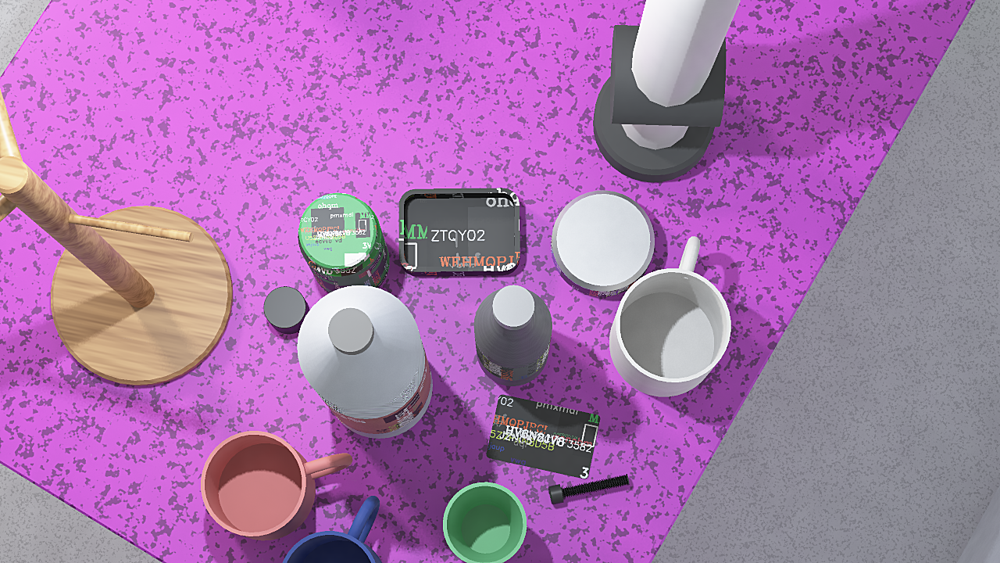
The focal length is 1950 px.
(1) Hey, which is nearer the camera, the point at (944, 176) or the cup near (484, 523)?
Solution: Pretty sure it's the cup near (484, 523).
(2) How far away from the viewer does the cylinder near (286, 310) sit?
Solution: About 159 cm from the camera.
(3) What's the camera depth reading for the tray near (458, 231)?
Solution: Looks like 164 cm.
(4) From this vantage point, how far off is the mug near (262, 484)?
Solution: Approximately 160 cm.
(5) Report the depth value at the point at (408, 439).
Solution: It's about 161 cm away.
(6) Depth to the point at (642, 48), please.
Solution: I'd estimate 138 cm.
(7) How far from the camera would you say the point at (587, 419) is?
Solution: I'd say 161 cm.
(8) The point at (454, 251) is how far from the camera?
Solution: Around 163 cm.
